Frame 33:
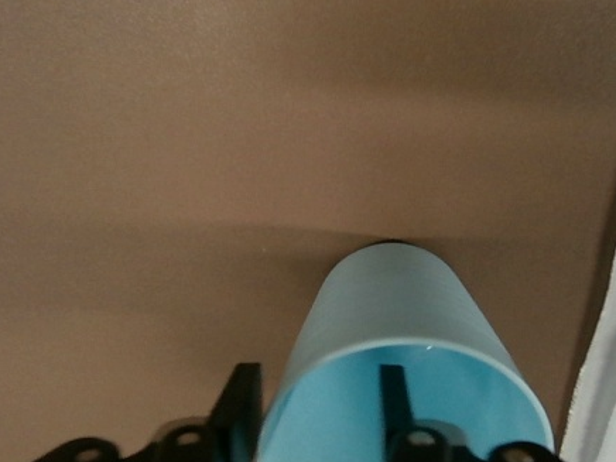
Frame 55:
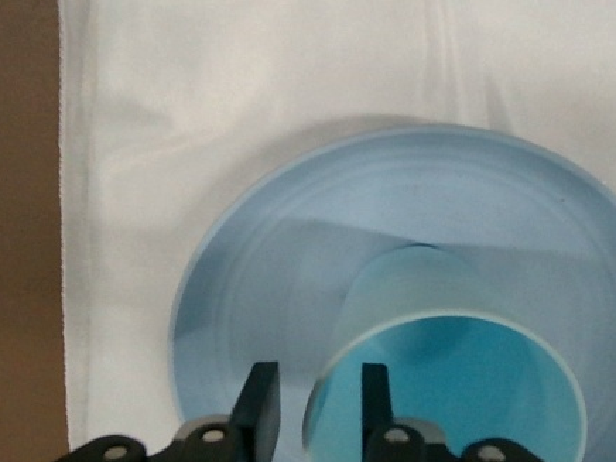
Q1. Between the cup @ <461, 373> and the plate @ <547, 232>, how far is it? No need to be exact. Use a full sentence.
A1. Going straight from the plate @ <547, 232> to the cup @ <461, 373> covers 7 cm.

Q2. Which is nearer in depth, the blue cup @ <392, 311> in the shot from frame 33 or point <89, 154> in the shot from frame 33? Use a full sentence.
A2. When the blue cup @ <392, 311> in the shot from frame 33 and point <89, 154> in the shot from frame 33 are compared by distance to the camera, the closer is the blue cup @ <392, 311> in the shot from frame 33.

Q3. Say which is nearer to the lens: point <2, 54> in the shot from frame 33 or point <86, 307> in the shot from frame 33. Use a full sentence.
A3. Weighing point <2, 54> in the shot from frame 33 against point <86, 307> in the shot from frame 33 for camera distance, the nearer is point <2, 54> in the shot from frame 33.

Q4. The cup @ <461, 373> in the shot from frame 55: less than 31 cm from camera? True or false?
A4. true

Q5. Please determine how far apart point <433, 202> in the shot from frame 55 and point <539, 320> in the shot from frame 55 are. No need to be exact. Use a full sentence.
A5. Point <539, 320> in the shot from frame 55 lies at a distance from point <433, 202> in the shot from frame 55 of about 7 cm.

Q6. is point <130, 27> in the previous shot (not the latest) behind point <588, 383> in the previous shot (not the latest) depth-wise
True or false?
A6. false

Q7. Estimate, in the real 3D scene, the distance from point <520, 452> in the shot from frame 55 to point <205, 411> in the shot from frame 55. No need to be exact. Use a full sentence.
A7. From point <520, 452> in the shot from frame 55 to point <205, 411> in the shot from frame 55 it is 16 cm.

